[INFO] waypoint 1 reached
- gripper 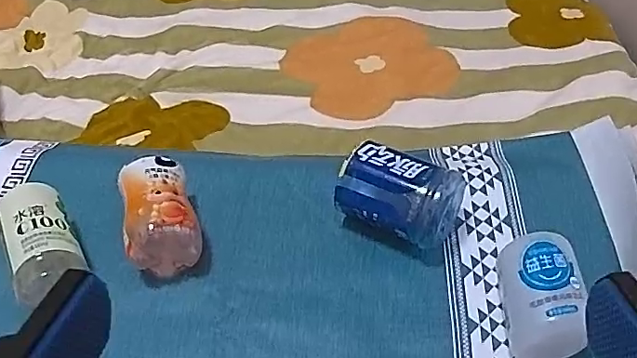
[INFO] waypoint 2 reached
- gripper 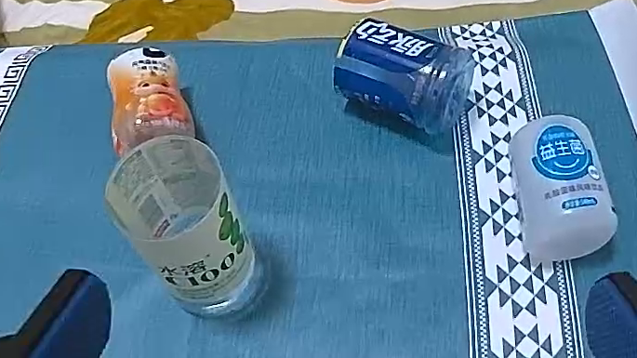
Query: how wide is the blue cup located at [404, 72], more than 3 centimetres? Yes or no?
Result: yes
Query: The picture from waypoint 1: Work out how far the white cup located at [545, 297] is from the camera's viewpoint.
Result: 33.6 centimetres
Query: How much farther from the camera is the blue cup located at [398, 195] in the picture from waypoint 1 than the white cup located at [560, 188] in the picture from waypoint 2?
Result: 10.0 centimetres
